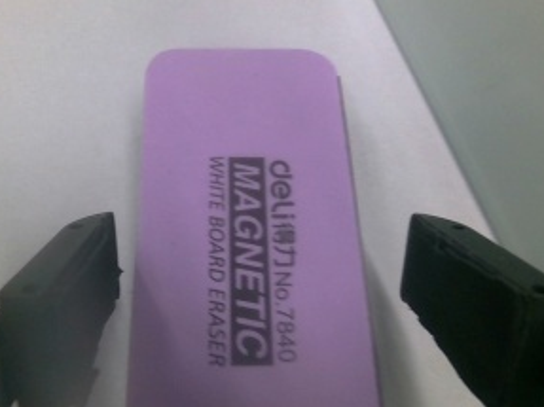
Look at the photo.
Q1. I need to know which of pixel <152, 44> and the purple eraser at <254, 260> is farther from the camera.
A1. pixel <152, 44>

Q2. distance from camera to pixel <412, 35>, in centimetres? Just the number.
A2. 14.9

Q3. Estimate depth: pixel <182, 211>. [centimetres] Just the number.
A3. 8.2

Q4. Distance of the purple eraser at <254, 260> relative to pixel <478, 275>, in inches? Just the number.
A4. 1.5

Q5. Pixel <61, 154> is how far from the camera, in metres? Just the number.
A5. 0.121

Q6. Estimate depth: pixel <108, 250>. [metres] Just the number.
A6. 0.082

